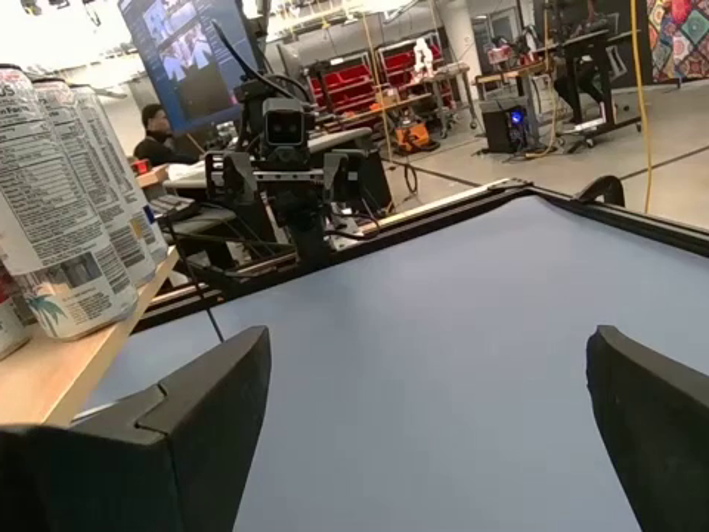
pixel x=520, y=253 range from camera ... 0.613m
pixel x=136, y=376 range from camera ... 0.617m
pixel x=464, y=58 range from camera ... 5.052m
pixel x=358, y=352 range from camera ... 0.507m
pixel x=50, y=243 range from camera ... 0.279m
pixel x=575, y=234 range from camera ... 0.616m
